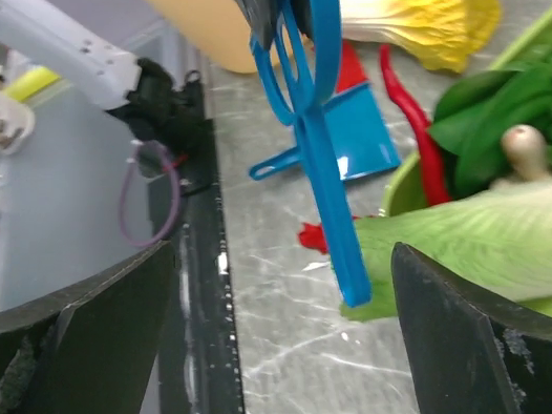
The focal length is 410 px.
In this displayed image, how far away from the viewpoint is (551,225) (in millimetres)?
258

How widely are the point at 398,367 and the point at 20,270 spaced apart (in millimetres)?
661

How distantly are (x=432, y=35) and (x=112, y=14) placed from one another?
60.5cm

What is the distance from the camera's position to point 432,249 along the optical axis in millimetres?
294

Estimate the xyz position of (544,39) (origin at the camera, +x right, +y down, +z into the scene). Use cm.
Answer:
(25.1, -15.7, 37.0)

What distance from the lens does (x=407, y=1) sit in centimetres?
43.7

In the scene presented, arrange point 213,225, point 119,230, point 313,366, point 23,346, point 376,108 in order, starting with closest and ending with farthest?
point 23,346 < point 313,366 < point 376,108 < point 213,225 < point 119,230

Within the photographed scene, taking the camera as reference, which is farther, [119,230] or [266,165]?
[119,230]

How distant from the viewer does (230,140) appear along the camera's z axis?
61.6cm

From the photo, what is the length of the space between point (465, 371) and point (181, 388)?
0.499 metres

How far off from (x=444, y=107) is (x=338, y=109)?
0.195m

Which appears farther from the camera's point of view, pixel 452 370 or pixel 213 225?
pixel 213 225

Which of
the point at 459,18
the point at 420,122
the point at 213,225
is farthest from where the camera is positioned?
the point at 213,225

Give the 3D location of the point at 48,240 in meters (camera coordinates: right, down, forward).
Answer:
(-0.393, 0.057, 0.731)

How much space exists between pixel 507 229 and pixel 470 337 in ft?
0.743

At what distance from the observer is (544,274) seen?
10.39 inches

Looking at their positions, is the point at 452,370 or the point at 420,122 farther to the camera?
the point at 420,122

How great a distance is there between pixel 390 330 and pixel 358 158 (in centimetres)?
20.5

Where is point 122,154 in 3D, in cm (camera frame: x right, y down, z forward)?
(-26.1, -8.8, 71.3)

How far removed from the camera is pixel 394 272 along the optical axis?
0.146 meters

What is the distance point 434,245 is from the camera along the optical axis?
29.4 centimetres

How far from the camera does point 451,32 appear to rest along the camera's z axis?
1.366 ft

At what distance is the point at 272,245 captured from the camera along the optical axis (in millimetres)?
525
